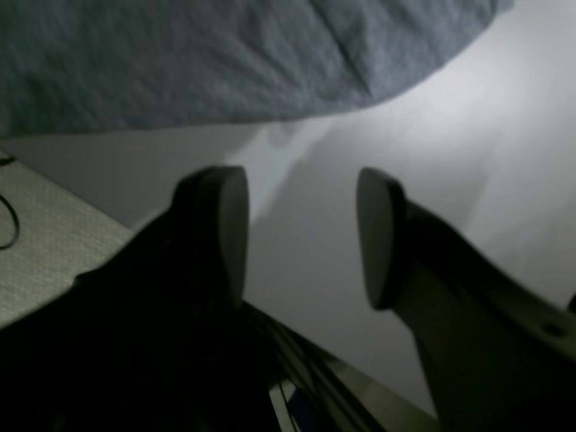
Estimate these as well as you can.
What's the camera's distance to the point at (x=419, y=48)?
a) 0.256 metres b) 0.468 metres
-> a)
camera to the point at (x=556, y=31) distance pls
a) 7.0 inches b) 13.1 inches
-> b)
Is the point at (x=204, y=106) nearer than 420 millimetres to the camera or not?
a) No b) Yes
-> b)
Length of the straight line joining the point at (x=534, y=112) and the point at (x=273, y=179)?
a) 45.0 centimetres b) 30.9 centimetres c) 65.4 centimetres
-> b)
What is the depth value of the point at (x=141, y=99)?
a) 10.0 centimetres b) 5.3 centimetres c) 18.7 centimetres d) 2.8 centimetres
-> c)
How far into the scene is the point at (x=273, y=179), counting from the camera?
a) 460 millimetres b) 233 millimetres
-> b)
